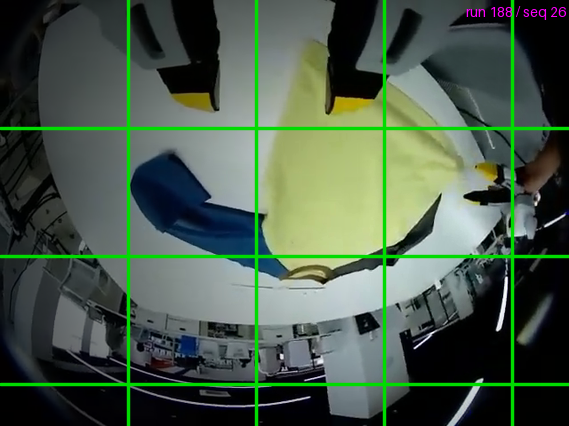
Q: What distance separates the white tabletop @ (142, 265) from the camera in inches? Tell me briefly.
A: Roughly 15.0 inches.
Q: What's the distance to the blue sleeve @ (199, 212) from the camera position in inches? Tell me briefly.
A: Roughly 10.3 inches from the viewpoint.
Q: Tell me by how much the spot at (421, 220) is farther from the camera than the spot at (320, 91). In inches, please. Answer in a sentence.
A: It's 6.9 inches deeper.
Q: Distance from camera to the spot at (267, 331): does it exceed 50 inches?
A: Yes.
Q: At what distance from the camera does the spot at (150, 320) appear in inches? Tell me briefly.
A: Looks like 57.2 inches.
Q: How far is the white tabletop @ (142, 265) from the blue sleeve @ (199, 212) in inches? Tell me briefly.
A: Somewhere around 12.2 inches.
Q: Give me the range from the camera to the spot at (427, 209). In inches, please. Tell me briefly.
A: Approximately 12.3 inches.
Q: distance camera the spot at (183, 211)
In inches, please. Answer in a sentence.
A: That's 9.9 inches.
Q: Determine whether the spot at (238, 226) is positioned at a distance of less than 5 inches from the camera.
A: No.
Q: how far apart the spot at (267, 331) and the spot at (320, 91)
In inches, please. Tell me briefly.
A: Approximately 96.6 inches.
